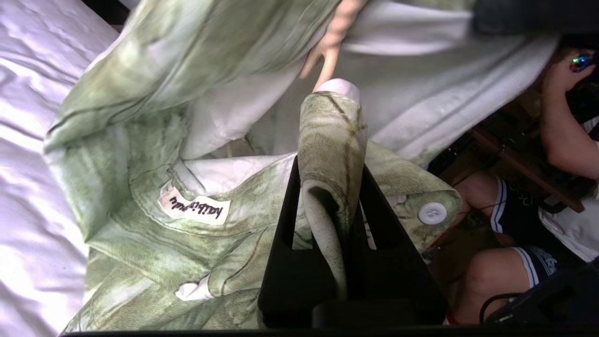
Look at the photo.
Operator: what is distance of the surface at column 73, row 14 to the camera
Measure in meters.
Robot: 0.647 meters
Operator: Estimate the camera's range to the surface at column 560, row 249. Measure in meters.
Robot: 0.978 meters
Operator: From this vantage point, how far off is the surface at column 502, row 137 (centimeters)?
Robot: 93.8 centimeters
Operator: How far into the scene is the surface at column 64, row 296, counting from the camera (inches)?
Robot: 11.8 inches
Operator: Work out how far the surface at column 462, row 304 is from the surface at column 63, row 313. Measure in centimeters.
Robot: 106.6 centimeters
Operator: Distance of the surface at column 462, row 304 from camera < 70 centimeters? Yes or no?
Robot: no
